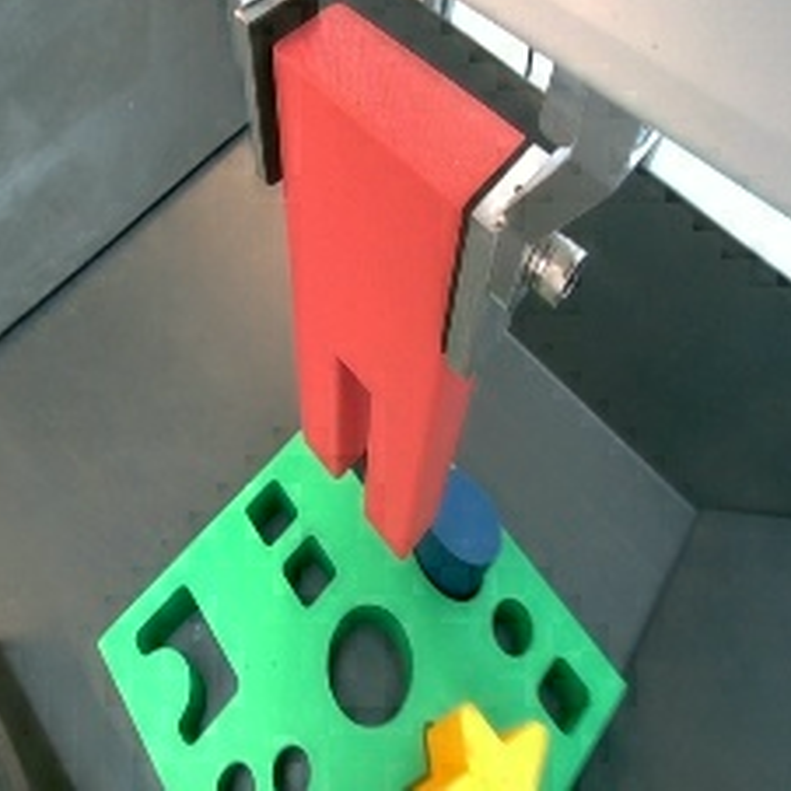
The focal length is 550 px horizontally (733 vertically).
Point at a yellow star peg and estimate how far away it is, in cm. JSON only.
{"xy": [463, 750], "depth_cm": 22.9}
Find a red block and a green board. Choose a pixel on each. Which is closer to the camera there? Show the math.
Red block: pixel (383, 159), depth ≈ 11.7 cm
Green board: pixel (260, 572), depth ≈ 35.1 cm
Comparison: 11.7 < 35.1
Closer to the camera: red block
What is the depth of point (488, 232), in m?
0.102
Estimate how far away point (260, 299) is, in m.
0.493
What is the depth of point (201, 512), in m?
0.415
